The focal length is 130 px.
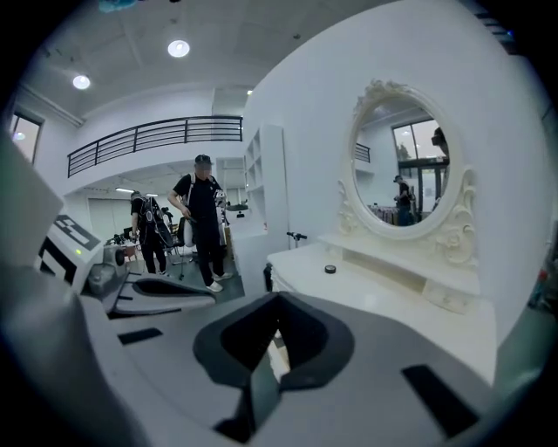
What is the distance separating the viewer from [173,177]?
328.2 centimetres

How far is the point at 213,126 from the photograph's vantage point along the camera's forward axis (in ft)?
9.156

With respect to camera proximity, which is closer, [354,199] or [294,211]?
[354,199]

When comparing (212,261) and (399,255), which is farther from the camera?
(212,261)

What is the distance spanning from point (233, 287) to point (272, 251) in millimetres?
831

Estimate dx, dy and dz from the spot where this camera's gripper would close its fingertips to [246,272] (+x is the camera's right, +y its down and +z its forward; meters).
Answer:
(-0.364, 0.461, 1.240)

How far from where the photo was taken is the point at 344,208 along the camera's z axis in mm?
700

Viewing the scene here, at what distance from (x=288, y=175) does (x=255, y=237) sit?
0.715 m

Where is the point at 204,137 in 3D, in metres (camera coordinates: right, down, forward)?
(-2.000, -2.303, 2.784)

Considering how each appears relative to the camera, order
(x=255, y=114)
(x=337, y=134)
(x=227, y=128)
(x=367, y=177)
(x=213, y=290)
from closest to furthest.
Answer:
(x=367, y=177), (x=337, y=134), (x=213, y=290), (x=255, y=114), (x=227, y=128)

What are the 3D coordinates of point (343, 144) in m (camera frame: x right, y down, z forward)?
(0.344, -0.439, 0.607)

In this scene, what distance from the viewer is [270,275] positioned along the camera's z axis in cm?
100.8

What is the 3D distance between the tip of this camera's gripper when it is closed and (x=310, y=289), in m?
0.404

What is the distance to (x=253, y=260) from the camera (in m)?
1.350

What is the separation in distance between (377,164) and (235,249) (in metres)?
1.298

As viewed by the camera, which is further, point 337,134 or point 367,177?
point 337,134

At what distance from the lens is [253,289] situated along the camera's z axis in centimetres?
141.1

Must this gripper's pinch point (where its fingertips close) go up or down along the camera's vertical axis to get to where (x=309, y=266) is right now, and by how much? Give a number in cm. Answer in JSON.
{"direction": "down", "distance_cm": 14.9}

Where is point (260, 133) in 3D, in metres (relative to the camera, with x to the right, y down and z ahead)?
(-0.212, -0.957, 1.193)

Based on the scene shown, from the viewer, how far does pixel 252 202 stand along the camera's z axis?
6.345 ft

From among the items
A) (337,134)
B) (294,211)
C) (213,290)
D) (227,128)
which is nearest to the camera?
(337,134)

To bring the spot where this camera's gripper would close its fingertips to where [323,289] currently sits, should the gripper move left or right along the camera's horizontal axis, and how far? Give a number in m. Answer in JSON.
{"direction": "right", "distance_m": 0.161}

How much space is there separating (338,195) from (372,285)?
0.523 metres

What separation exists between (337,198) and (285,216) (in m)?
0.726

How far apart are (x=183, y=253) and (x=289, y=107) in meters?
3.412

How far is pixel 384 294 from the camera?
1.139 ft

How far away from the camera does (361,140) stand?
0.547 meters
